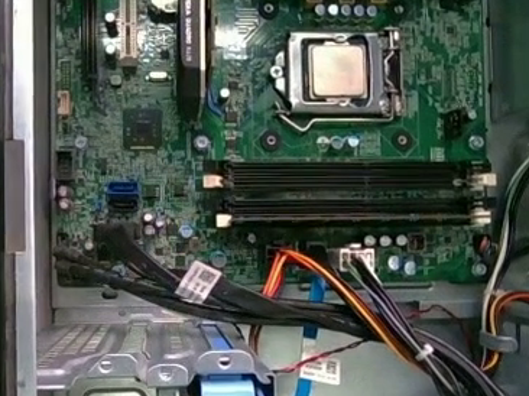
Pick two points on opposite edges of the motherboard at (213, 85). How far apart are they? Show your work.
Real size ≈ 24.3 cm
Edges: (55, 85), (484, 85)
Size in pixels = 484 - 55 = 429 px
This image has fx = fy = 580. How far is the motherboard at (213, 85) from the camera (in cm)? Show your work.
Depth = focal length × real size / size in pixels = 580 × 24.3 / 429 = 32.9 cm
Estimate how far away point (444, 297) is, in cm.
33.1
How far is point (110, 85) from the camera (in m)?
0.313
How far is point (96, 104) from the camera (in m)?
0.314
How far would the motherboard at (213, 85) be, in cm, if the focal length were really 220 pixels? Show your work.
Depth = focal length × real size / size in pixels = 220 × 24.3 / 429 = 12.5 cm
